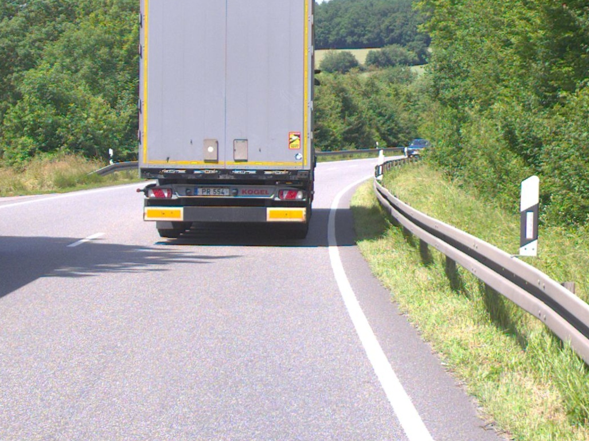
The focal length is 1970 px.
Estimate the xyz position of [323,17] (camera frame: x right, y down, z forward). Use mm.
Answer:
(412, -2847, 27650)

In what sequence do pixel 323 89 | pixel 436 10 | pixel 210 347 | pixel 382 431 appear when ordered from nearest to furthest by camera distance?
pixel 382 431, pixel 210 347, pixel 323 89, pixel 436 10

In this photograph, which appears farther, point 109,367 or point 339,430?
point 109,367

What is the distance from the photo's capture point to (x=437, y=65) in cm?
5749

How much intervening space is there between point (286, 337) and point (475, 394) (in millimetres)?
3664

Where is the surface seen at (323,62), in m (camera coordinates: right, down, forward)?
(0.41, -2.21, 27.68)

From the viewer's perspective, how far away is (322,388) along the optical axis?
489 inches

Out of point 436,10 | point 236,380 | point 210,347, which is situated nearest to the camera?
point 236,380

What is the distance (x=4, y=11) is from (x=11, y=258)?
3637mm

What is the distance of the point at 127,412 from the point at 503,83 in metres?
42.2

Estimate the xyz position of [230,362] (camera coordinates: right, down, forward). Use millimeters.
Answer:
(-451, 992, 13838)

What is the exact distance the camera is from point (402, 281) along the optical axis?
21401 mm

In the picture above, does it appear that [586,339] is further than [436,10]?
No

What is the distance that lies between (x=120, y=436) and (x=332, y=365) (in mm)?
3566

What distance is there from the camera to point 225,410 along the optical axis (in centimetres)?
1127

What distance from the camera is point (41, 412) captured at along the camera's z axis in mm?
11198

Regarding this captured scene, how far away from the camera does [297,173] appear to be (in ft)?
90.9

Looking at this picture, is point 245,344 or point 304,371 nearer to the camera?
point 304,371

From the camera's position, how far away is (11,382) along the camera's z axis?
41.6 ft

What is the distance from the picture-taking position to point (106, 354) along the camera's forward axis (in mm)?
14217

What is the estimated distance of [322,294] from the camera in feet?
65.9

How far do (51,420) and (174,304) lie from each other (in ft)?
25.7

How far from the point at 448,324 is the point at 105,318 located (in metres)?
3.03
